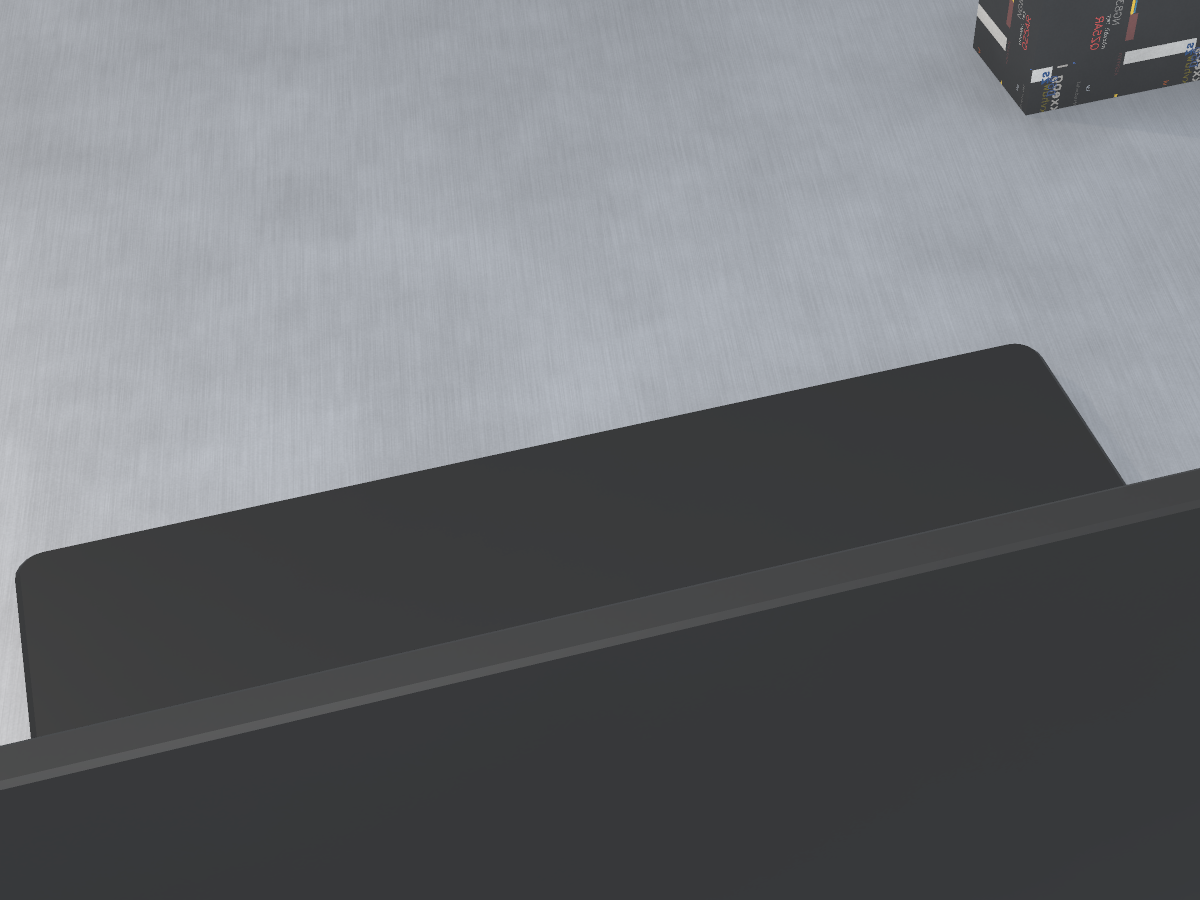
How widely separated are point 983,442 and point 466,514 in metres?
0.169

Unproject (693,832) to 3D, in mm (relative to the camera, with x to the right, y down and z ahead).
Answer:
(18, 73, 377)

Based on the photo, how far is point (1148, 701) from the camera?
389mm

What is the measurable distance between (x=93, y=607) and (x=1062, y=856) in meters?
0.308

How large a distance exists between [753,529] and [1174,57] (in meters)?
0.308

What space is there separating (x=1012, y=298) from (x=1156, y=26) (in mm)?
146

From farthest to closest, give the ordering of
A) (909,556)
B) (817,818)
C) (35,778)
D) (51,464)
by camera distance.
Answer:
1. (51,464)
2. (817,818)
3. (909,556)
4. (35,778)

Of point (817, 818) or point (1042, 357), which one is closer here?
point (817, 818)

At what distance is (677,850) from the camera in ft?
1.248

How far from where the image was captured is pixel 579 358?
69.4 centimetres

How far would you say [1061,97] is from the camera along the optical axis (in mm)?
787

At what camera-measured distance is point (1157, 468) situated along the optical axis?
25.61 inches

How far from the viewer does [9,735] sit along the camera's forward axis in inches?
22.98

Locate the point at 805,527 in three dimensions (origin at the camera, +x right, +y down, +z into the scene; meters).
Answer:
(0.064, 0.024, 0.619)

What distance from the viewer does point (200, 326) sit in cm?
71.1

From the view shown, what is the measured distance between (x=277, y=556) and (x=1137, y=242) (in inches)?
13.32

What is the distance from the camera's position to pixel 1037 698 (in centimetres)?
37.5

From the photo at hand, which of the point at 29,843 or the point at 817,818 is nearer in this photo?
the point at 29,843

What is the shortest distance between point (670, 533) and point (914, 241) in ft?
0.598

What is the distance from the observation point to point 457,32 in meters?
0.840

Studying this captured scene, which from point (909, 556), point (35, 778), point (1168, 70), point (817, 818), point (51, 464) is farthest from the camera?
point (1168, 70)

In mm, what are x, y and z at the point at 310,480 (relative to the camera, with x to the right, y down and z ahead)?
(-95, 10, 655)

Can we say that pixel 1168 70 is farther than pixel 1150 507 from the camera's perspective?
Yes
